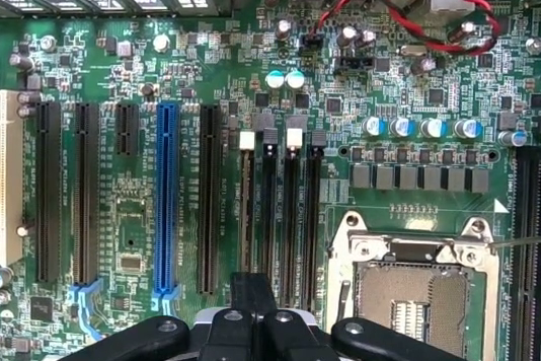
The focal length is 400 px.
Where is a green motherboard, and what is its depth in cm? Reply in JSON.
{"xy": [226, 94], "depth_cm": 19.4}
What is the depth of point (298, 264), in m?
0.191
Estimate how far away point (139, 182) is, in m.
0.200
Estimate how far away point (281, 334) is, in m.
0.091
